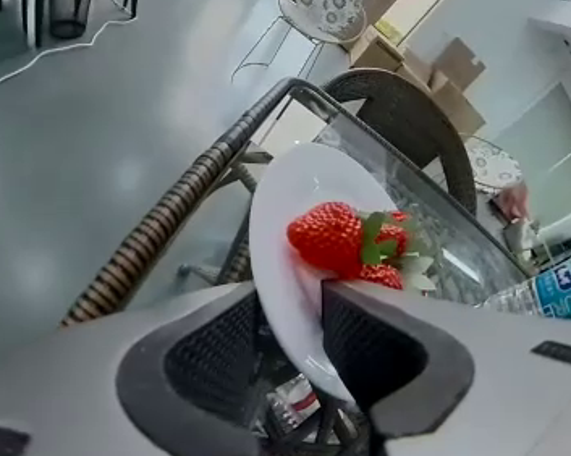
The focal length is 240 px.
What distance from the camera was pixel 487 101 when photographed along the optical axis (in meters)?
2.682

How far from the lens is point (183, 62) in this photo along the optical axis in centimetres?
104.9

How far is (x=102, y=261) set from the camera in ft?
1.980

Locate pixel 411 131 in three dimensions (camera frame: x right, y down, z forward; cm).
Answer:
(34.8, -25.0, 58.3)

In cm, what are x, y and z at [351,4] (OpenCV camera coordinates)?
(38.7, -125.3, 98.5)

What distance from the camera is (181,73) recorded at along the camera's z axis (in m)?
1.016

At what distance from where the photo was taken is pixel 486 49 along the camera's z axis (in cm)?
216.8

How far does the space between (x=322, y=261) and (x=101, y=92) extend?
3.654ft

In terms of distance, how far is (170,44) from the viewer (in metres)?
1.040

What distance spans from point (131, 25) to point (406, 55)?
2.846m

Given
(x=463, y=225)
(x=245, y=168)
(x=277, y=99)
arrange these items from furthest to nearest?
(x=463, y=225)
(x=277, y=99)
(x=245, y=168)

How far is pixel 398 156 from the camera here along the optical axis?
10.87 inches

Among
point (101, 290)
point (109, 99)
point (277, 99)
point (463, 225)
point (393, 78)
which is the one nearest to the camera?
point (101, 290)

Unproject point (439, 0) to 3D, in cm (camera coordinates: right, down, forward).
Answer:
(213.3, -292.6, 201.4)

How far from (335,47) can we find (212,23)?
1.836 metres

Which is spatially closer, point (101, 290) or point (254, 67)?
point (101, 290)

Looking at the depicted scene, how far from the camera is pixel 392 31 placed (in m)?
2.636

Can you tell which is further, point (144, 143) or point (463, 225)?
point (144, 143)

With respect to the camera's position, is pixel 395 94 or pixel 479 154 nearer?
pixel 395 94

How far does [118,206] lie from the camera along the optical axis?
0.680 meters

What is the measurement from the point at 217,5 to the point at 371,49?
1667mm

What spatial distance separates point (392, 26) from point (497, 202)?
131.83 inches

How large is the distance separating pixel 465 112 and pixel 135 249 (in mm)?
4142
